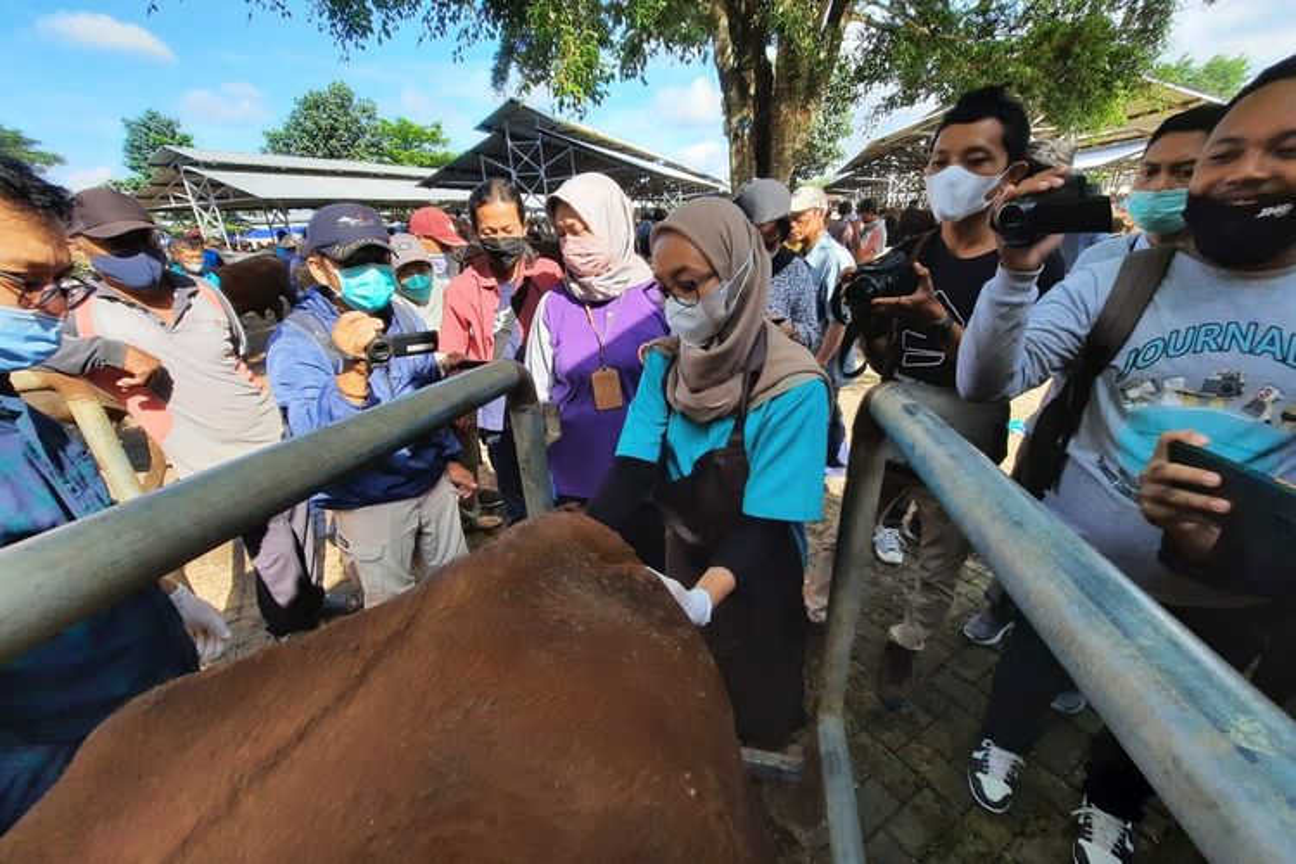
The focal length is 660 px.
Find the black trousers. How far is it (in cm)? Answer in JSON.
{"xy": [1051, 678], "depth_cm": 128.8}
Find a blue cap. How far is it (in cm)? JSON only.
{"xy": [344, 230], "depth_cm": 157.8}
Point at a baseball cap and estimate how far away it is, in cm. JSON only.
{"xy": [108, 213], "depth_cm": 170.4}
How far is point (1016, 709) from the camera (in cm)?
135.1
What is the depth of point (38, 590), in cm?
53.3
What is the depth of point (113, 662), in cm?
98.9
